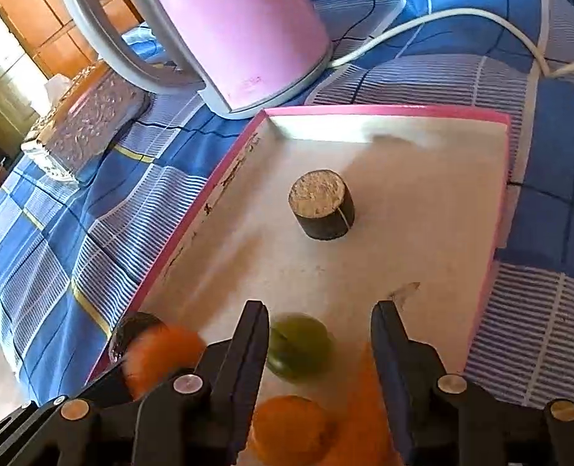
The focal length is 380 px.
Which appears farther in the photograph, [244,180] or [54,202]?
[54,202]

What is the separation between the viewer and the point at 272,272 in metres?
0.229

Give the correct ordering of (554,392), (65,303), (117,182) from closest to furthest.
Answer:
(554,392) < (65,303) < (117,182)

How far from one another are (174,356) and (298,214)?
0.101 meters

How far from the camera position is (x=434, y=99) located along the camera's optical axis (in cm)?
24.5

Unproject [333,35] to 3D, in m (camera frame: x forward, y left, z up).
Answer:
(0.372, -0.047, 0.213)

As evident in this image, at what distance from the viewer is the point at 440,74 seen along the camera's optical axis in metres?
0.244

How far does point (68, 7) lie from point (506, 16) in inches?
15.18

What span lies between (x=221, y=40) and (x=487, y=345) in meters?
0.286

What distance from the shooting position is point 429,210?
0.669 feet

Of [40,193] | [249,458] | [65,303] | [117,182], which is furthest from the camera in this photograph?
[40,193]

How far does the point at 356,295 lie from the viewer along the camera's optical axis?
0.644ft

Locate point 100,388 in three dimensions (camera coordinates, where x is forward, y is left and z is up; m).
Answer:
(0.145, 0.083, -0.069)

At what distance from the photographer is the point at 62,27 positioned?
0.830 m

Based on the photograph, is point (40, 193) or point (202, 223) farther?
point (40, 193)

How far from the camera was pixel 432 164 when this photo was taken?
0.721 ft

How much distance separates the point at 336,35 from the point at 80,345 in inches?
15.18

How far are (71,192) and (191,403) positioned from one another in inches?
19.29

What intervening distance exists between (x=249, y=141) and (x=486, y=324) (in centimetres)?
20.7

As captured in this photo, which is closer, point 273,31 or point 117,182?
point 273,31

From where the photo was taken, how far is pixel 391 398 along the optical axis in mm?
84

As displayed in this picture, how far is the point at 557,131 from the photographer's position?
186mm

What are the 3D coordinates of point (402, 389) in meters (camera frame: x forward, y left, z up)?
(0.077, -0.025, -0.035)
